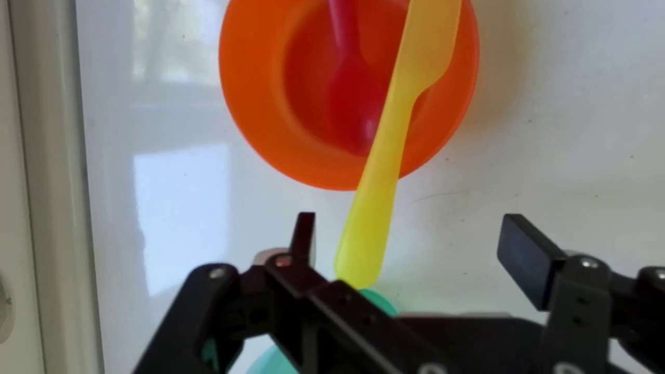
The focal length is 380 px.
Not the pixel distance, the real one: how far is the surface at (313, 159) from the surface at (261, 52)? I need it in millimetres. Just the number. 62
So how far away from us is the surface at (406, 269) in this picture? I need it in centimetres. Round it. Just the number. 23
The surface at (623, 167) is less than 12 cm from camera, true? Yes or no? no
